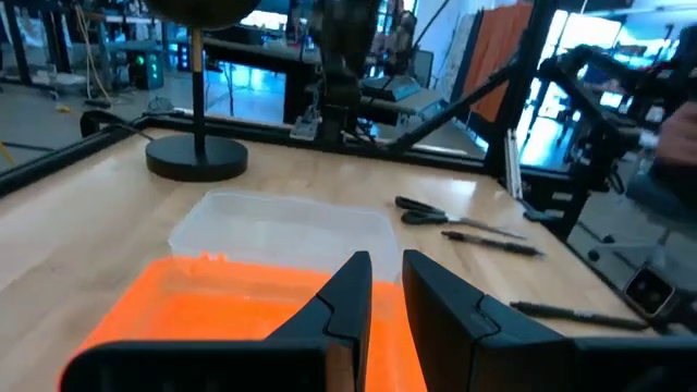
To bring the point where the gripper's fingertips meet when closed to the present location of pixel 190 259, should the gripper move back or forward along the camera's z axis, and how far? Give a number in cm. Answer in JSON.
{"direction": "forward", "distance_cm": 19.6}

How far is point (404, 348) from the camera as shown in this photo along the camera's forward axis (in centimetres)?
29.0

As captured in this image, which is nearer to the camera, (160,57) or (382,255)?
(382,255)

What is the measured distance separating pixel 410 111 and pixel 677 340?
1056 mm

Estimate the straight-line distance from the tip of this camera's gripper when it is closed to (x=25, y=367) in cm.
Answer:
27.8

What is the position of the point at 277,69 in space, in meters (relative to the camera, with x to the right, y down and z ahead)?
(-0.246, -0.432, 1.166)

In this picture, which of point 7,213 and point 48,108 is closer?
point 7,213

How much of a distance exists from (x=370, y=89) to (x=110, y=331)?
37.08 inches

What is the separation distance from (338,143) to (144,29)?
5125 mm

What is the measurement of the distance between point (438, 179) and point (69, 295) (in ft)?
1.972

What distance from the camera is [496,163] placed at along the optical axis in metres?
0.768

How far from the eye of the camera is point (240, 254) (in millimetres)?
367

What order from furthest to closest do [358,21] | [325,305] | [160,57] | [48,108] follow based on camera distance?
1. [160,57]
2. [48,108]
3. [358,21]
4. [325,305]

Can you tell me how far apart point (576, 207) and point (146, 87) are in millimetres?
5013

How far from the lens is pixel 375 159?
75.9 cm

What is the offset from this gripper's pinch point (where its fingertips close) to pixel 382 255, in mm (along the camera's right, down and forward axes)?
(27, 46, 306)

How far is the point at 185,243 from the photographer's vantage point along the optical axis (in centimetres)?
35.3

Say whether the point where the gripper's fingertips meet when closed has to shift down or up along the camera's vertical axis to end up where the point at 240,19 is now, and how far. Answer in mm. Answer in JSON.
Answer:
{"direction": "up", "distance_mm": 270}

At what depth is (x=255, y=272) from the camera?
0.314 meters

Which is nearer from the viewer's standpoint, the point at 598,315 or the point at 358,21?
the point at 598,315

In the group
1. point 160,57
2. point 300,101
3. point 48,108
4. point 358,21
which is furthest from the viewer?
point 160,57

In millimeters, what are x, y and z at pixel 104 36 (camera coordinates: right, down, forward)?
(-2683, -1770, 3781)

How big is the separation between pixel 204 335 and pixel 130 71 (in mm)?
5160

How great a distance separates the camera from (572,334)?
35.0cm

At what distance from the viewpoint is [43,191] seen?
1.415ft

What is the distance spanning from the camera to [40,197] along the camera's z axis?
0.418m

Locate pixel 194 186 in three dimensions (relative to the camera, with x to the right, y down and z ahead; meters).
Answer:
(-0.229, -0.019, 0.512)
